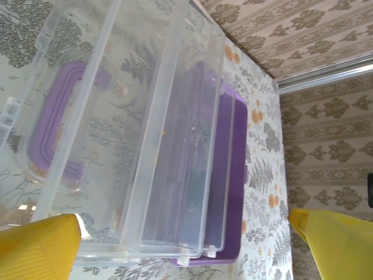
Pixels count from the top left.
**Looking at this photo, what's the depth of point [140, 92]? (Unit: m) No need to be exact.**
The depth is 0.32 metres.

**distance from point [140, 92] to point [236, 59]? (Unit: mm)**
The distance is about 343 millimetres.

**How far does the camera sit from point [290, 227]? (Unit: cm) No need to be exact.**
Estimated at 73 centimetres.

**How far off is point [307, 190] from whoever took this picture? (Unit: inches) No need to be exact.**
Maybe 29 inches.

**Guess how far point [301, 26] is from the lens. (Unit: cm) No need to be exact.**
Close to 55 centimetres.

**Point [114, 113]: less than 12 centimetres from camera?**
no

